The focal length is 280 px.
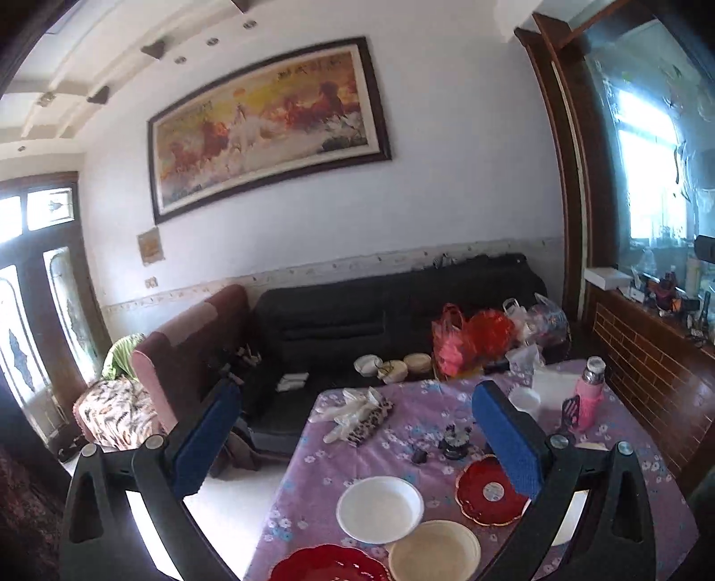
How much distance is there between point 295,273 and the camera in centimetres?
183.4

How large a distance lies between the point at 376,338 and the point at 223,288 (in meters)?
1.10

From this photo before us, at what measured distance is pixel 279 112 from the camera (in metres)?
1.48

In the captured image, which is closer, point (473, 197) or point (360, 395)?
point (360, 395)

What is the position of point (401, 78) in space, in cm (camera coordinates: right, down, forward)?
(28.9, -146.9, 136.0)

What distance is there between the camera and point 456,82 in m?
1.32

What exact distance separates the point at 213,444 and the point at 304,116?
1915 mm

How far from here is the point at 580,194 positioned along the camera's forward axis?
1199 mm

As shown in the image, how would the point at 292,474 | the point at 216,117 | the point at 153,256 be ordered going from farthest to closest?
the point at 153,256 → the point at 216,117 → the point at 292,474

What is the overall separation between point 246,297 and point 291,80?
63.28 inches

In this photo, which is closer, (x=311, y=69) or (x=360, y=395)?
(x=360, y=395)

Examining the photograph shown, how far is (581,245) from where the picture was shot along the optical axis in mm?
1294

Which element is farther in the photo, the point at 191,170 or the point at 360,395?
the point at 191,170

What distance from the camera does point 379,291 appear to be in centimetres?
160.9

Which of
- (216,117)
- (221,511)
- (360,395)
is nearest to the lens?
(360,395)

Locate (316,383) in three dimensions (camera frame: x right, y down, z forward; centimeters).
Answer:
(-23.2, 46.2, 149.9)

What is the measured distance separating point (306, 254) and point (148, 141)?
73.09 inches

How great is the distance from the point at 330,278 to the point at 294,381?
2.338 ft

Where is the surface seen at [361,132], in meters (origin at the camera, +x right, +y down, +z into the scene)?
(0.023, -1.062, 1.499)

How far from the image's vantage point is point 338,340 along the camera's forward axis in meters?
1.59

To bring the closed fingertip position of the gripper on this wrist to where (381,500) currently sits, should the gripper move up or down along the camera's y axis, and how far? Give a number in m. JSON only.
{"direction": "down", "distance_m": 0.343}

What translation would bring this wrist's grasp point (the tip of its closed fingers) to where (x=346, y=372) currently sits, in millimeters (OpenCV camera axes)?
(-67, 372, 1423)

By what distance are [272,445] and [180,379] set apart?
56.8cm

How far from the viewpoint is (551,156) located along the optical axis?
1.41 m

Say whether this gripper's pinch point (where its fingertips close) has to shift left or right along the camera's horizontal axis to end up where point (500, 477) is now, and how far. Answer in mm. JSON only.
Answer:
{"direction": "right", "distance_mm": 291}

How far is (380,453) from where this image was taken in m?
0.57

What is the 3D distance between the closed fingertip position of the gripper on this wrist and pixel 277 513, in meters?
0.51
